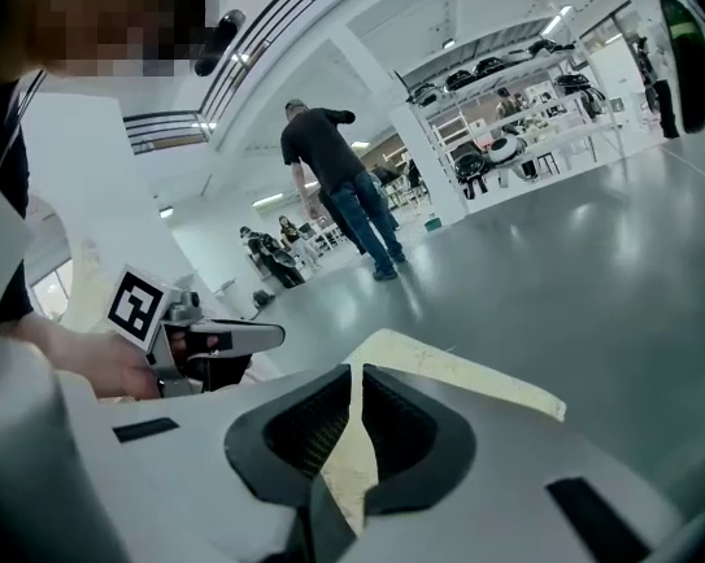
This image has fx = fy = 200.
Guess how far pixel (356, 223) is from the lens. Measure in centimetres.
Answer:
Looks like 145.4 cm.
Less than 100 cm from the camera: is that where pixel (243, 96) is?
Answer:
nope
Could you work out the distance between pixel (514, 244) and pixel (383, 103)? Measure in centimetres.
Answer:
It comes to 164.1 cm.
